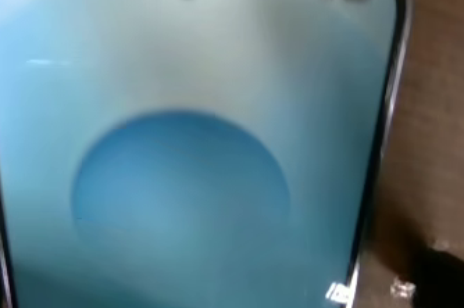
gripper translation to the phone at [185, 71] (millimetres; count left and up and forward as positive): [4, 46, -2]
